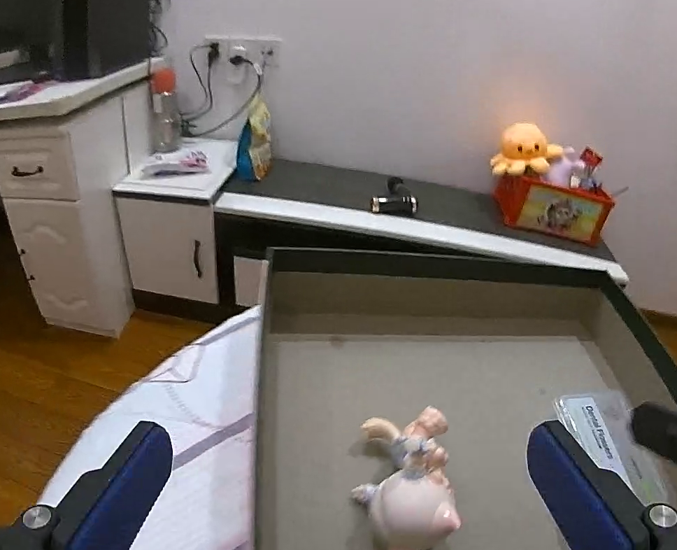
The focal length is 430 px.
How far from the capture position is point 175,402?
0.240m

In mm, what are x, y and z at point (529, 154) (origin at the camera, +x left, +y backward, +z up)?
(-528, -1088, 340)

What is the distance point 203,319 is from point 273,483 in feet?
3.800

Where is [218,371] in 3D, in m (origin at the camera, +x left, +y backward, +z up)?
(0.078, -0.266, -0.061)

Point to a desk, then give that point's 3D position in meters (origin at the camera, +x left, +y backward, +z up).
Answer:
(7, 106), at (0.794, -0.750, 0.418)

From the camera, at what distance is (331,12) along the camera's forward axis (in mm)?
1086

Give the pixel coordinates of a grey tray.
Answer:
(412, 355)

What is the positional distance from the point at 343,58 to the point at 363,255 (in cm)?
107.9

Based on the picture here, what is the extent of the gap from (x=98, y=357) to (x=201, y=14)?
108.2 cm

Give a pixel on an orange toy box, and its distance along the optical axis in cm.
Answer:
(556,208), 112.5 cm

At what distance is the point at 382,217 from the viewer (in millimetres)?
1110

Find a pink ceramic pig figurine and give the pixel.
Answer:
(412, 488)

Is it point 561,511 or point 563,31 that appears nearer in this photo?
point 561,511

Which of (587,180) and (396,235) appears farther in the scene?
(587,180)

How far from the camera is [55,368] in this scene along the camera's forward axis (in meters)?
1.054

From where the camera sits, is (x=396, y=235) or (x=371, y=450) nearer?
(x=371, y=450)

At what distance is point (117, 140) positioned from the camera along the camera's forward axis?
3.335 ft

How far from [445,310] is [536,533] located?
0.577ft

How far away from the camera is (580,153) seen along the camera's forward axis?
48.40 inches

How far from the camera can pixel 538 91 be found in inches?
45.00

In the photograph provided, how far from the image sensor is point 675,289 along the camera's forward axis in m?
1.457
